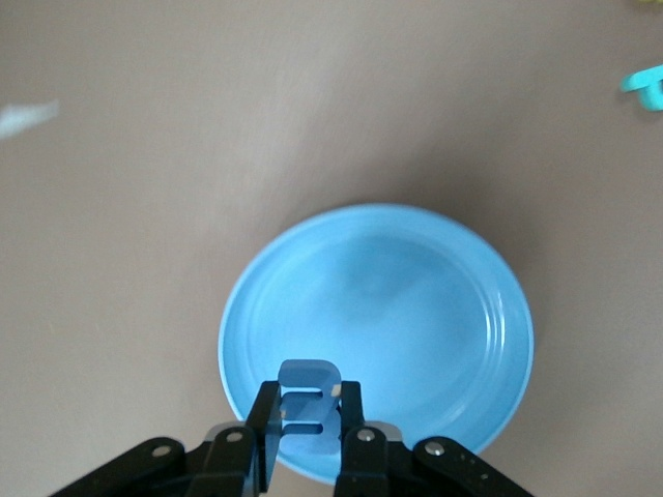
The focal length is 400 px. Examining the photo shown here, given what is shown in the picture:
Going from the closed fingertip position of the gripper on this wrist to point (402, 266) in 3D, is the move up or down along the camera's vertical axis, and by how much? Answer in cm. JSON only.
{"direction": "up", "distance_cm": 5.4}

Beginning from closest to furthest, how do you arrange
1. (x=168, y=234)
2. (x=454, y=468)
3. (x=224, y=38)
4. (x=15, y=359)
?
(x=454, y=468), (x=224, y=38), (x=168, y=234), (x=15, y=359)

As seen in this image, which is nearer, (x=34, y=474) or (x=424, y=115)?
(x=424, y=115)

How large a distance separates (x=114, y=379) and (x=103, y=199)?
12.9 centimetres

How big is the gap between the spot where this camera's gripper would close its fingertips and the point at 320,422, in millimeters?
22

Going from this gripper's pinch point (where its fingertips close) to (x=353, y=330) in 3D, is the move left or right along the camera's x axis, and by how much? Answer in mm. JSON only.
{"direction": "right", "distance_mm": 23}

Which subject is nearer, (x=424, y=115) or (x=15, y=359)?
(x=424, y=115)

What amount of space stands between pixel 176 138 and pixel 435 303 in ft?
0.633

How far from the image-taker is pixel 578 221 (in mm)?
255

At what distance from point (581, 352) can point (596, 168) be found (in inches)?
4.96

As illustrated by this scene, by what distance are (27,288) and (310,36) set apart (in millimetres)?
247

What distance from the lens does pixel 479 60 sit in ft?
0.766

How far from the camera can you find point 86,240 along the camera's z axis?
26.1 cm

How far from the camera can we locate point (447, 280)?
10.00 inches

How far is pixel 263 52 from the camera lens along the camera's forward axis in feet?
0.766

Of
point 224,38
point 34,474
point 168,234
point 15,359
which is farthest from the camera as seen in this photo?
point 34,474

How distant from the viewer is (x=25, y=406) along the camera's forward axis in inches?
11.41

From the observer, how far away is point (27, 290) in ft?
0.883

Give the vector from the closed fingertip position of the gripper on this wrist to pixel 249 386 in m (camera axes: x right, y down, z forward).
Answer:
(-0.047, 0.027, 0.103)

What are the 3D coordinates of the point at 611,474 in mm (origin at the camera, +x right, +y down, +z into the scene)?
(209, 167, 300)

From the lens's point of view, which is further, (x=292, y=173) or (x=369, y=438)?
(x=292, y=173)

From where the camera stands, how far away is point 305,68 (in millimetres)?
236

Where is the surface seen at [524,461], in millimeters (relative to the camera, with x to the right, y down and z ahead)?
(142, 156, 298)

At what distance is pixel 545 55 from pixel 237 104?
184mm

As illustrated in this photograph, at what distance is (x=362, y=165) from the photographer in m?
0.248

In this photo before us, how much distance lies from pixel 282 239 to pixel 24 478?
283 mm

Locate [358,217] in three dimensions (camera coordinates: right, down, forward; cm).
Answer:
(1.4, -2.0, 23.5)
